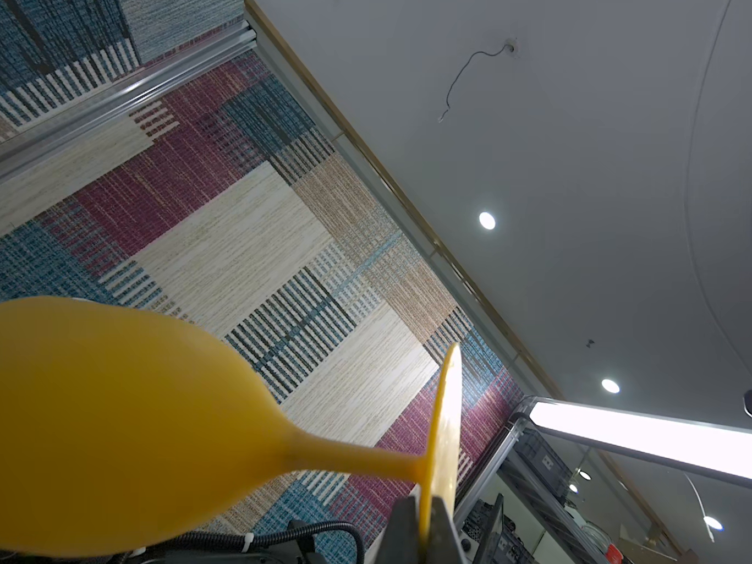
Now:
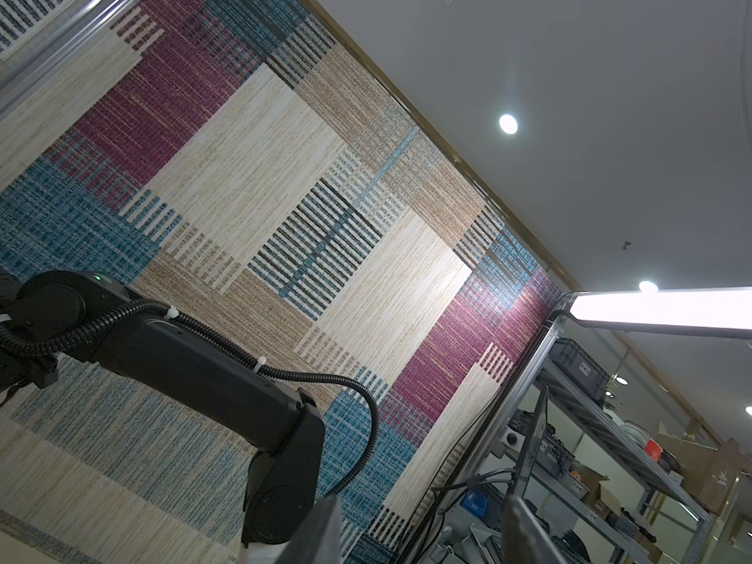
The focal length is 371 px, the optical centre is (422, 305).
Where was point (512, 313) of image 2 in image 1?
[475, 411]
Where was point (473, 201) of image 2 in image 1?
[445, 301]
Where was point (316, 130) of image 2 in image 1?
[306, 223]
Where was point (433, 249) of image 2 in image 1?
[404, 343]
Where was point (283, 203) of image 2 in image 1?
[264, 286]
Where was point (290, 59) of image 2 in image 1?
[291, 160]
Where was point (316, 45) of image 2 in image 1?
[316, 151]
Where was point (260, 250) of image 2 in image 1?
[234, 328]
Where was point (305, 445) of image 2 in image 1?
moved
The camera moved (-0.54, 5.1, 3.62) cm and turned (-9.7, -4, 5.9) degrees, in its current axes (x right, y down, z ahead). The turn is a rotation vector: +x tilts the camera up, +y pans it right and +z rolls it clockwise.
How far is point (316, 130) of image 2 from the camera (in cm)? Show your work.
In image 1: (306, 223)
Lens distortion: small, but non-square pixels can throw off triangulation
Depth ≈ 71.6 cm
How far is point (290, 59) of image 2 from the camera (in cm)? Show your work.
In image 1: (291, 160)
Lens distortion: small, but non-square pixels can throw off triangulation
Depth ≈ 70.3 cm
